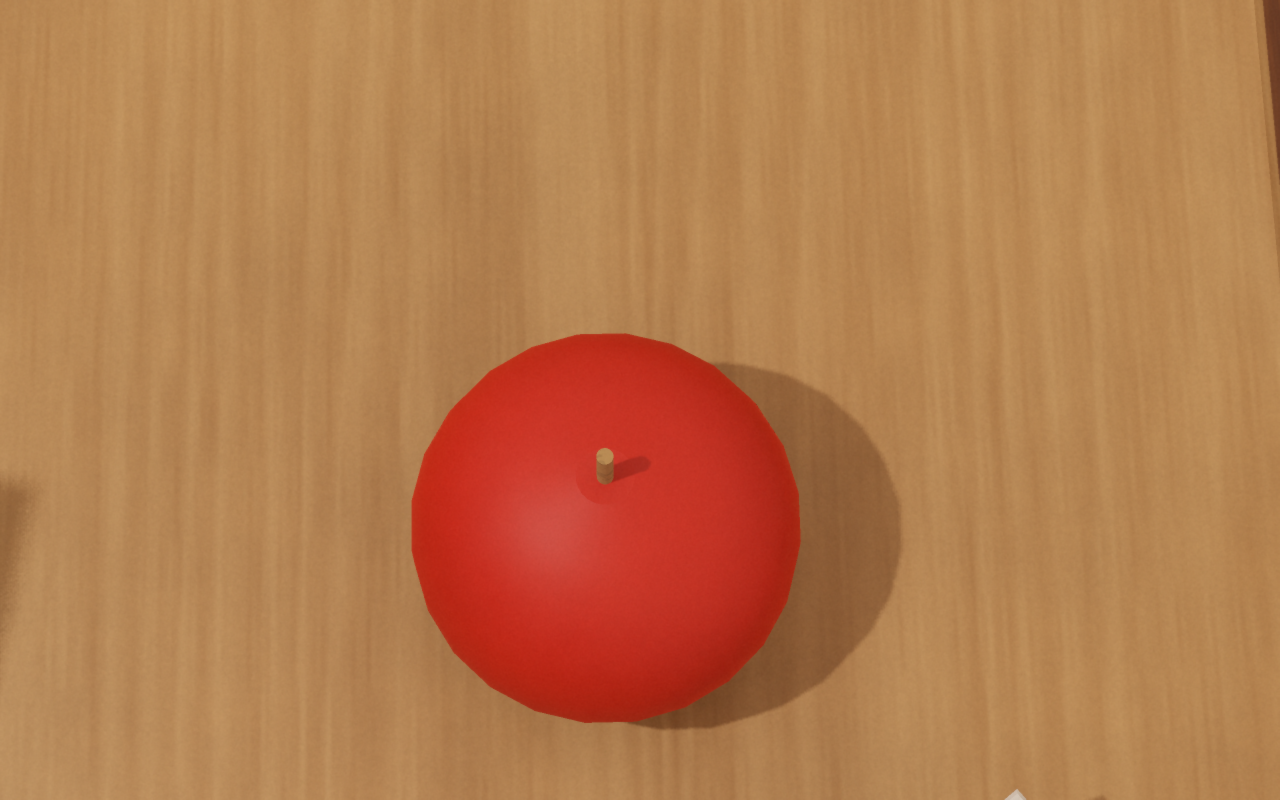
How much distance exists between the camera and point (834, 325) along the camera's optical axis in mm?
563

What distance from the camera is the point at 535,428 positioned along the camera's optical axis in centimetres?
50.0

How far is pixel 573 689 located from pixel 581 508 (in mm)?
29

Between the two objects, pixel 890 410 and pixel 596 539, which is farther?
pixel 890 410

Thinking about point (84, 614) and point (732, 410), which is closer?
point (732, 410)

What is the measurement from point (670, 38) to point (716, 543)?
117 millimetres

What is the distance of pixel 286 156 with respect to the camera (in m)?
0.572

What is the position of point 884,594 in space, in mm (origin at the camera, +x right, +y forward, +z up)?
(40, 549, -32)

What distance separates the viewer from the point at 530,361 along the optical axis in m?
0.512

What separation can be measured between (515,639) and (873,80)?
0.435 feet

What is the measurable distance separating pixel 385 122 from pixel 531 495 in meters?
0.103

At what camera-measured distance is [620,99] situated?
57.6 cm

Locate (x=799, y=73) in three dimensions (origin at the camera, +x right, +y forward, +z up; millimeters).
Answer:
(28, 577, 56)

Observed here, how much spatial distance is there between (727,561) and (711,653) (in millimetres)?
15

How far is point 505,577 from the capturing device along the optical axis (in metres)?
0.498

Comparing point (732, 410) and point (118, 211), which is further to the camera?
point (118, 211)

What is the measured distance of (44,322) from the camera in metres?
0.562

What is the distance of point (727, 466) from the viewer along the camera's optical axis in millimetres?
502

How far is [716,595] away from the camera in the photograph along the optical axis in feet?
1.639

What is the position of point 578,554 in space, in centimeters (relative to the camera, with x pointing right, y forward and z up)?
(-0.9, 49.4, -2.3)

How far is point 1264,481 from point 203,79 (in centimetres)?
19.3
